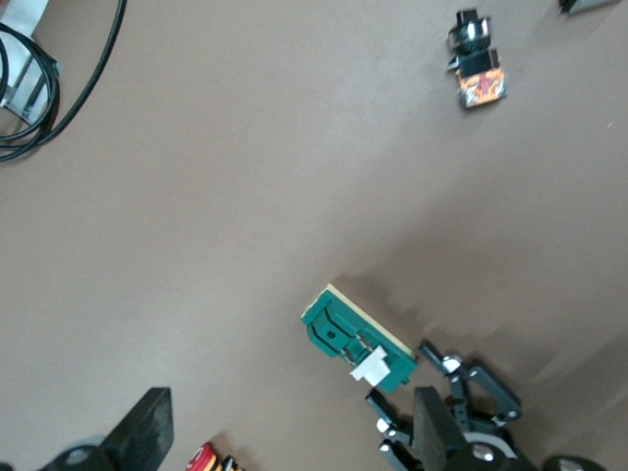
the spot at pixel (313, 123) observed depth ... 404 mm.
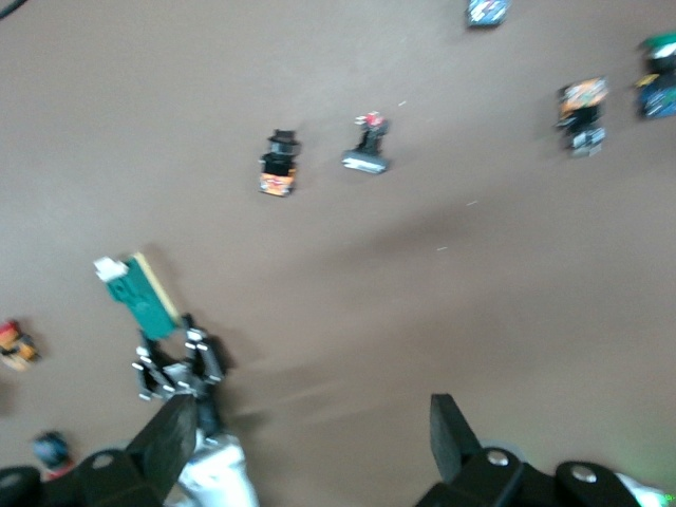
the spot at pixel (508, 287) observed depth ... 526 mm.
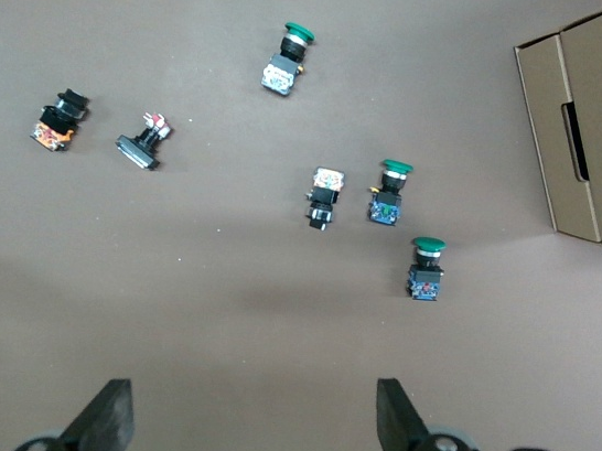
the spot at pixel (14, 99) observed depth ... 526 mm.
